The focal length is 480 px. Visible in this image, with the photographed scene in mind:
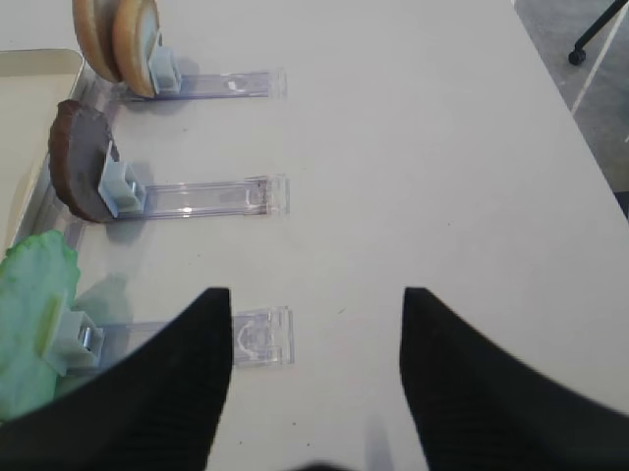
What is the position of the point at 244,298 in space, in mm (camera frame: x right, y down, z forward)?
(-53, 57, 350)

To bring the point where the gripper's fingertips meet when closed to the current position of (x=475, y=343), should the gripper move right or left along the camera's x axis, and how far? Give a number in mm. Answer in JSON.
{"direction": "right", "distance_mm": 30}

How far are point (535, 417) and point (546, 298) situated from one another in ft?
1.02

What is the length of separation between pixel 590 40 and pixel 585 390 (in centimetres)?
203.1

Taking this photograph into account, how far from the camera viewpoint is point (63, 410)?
0.218 feet

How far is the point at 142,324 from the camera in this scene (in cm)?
34.0

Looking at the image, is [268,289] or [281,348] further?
[268,289]

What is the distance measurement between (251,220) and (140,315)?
0.362 feet

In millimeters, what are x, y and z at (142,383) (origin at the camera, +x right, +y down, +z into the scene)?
(-27, 25, 75)

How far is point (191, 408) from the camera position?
0.289 feet

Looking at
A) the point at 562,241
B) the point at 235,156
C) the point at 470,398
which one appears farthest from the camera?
the point at 235,156

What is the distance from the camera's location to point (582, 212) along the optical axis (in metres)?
0.39

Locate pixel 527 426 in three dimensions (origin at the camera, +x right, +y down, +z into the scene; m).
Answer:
(0.027, 0.026, 0.061)

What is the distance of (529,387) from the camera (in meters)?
0.07

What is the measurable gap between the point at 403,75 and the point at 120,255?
0.33 meters

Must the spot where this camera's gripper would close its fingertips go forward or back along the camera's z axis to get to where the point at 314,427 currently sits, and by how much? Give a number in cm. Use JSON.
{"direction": "forward", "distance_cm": 17.5}

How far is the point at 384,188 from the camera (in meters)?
0.41

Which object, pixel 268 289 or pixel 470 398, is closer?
pixel 470 398

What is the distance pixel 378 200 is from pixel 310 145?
8.8cm

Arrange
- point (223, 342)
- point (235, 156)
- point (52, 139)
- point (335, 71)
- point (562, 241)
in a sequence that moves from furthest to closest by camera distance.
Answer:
point (335, 71)
point (235, 156)
point (562, 241)
point (52, 139)
point (223, 342)

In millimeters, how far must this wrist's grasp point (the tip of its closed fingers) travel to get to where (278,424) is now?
204

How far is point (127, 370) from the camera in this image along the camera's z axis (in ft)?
0.26

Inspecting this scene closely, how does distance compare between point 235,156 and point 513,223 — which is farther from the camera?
point 235,156

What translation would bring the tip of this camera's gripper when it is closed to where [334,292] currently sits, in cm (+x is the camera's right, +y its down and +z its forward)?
(1.3, 2.8, 22.9)

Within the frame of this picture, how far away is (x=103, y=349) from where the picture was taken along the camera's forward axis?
329mm

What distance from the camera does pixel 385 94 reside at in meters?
0.48

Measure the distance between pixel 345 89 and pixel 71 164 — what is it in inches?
10.62
